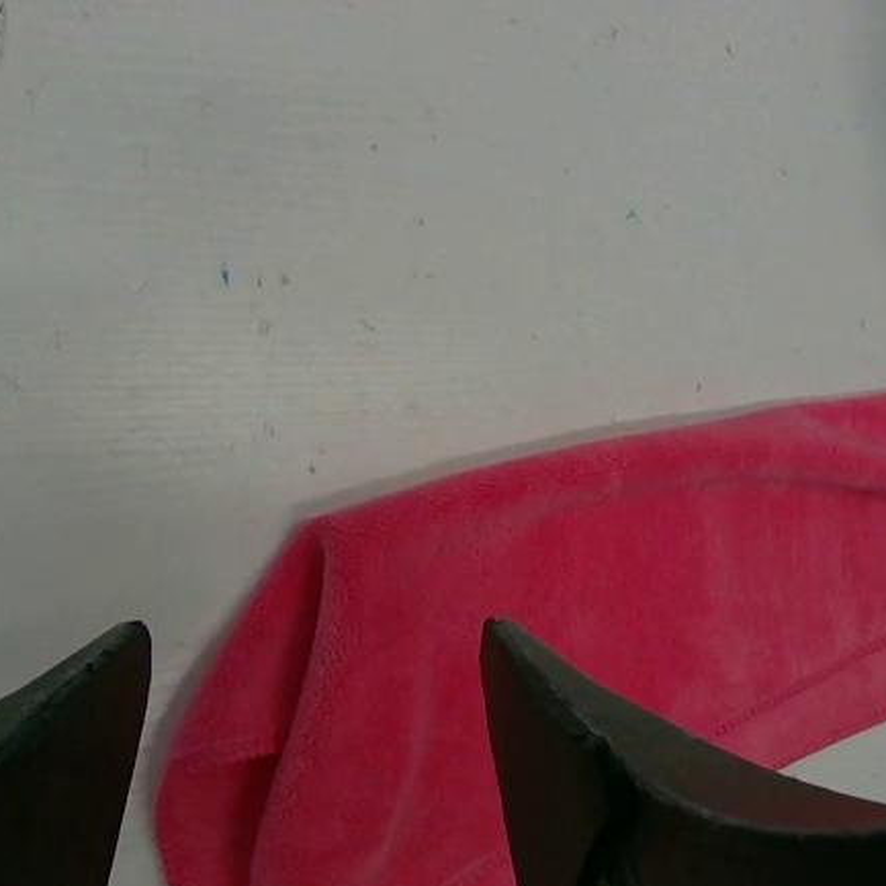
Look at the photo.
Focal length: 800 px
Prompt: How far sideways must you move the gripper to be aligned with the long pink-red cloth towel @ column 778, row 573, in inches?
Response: right by 6.9 in

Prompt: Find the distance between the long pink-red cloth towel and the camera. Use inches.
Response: 12.4 in

